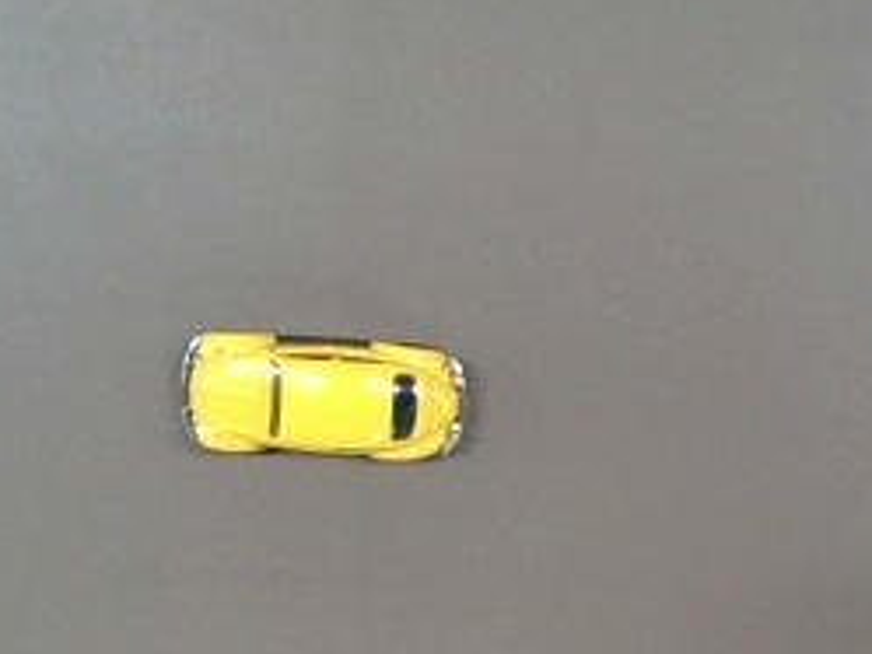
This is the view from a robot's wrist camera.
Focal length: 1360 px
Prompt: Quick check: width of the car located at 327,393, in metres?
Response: 0.043 metres

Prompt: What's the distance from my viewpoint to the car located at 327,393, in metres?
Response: 0.516 metres

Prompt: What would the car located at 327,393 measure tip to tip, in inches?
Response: 4.3 inches

